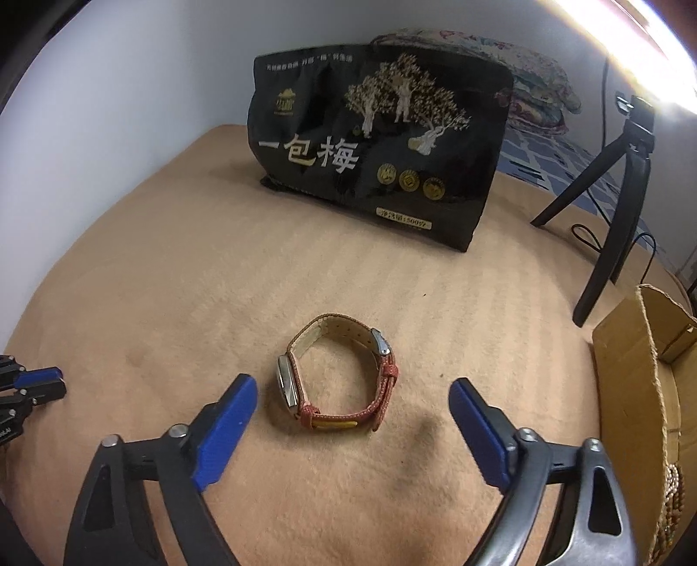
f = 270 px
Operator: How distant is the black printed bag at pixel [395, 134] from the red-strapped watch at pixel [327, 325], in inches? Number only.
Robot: 5.8
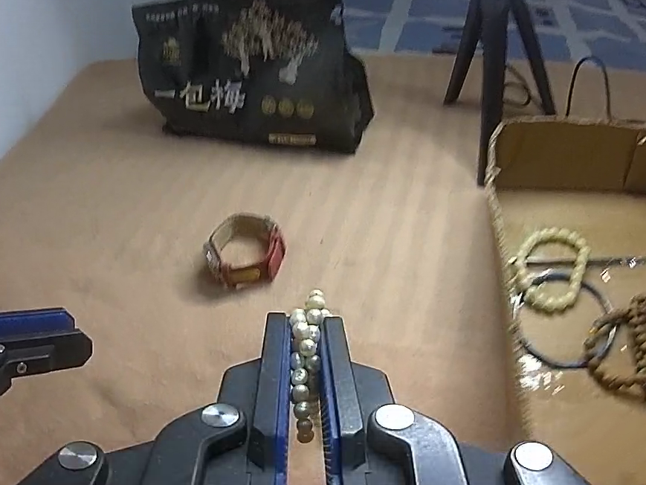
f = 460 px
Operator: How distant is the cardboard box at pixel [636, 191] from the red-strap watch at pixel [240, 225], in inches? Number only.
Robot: 13.0
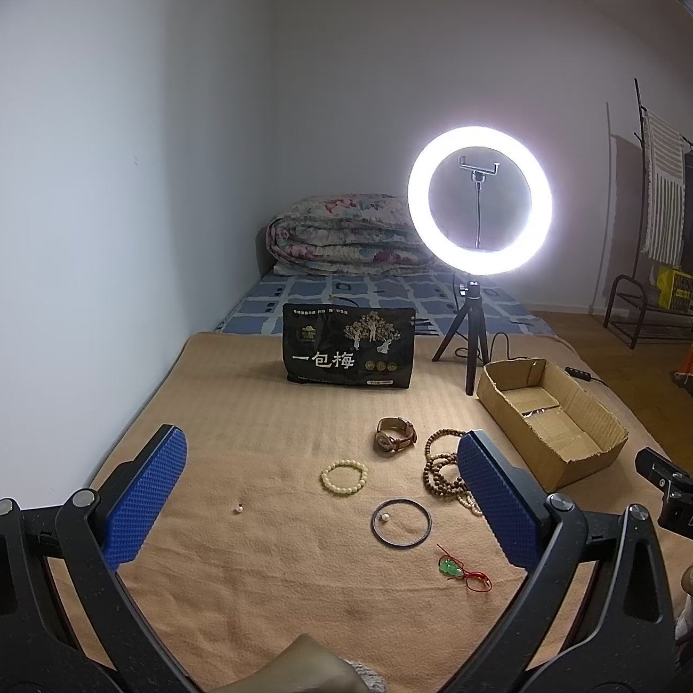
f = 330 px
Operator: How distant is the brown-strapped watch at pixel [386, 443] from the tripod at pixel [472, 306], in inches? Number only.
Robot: 11.9
